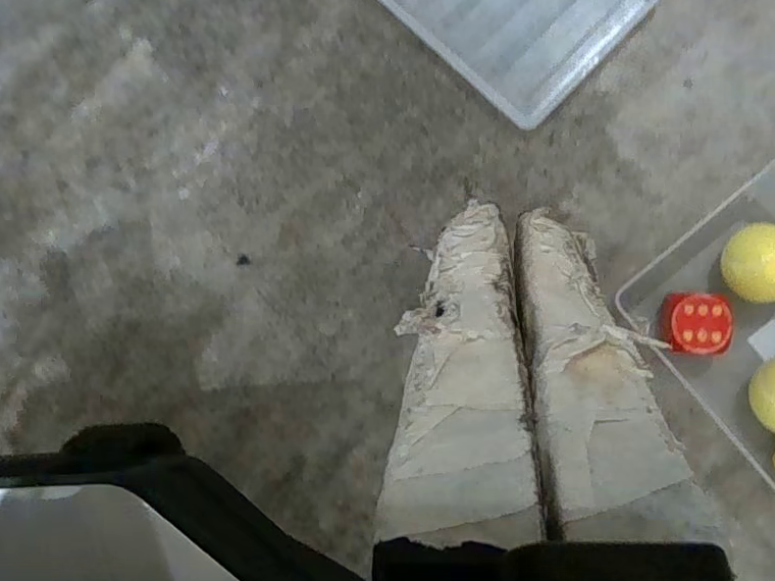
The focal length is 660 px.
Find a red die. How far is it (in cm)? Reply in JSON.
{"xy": [692, 314], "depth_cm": 51.0}
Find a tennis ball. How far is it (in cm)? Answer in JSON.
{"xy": [765, 258], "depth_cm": 50.1}
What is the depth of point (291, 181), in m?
0.608
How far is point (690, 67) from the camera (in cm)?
58.0
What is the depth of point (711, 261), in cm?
56.2
